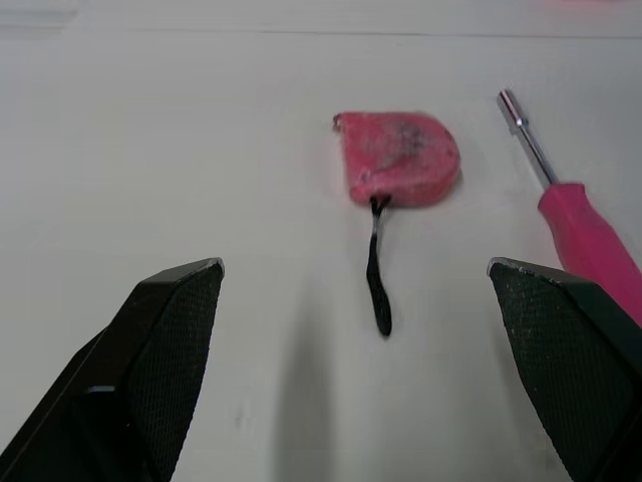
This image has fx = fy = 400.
Input: Looking at this photo, is pixel (315, 123) farther from the camera than pixel (607, 378)? Return a boolean.
Output: true
Input: Looking at this photo, what's the depth of pixel (509, 116)? Reply in plain English.
Output: The camera is 22.9 centimeters from pixel (509, 116).
Input: quick q: pixel (563, 164) farther from cam than pixel (429, 421)? Return a boolean.
Output: true
Input: Which one's nearer, pixel (495, 269) or pixel (477, 191)? Reply in plain English.
Output: Pixel (495, 269) is the nearer one.
Input: How far is pixel (563, 164) away from pixel (509, 116)? Reply in plain English.
Output: Somewhere around 4.3 centimeters.
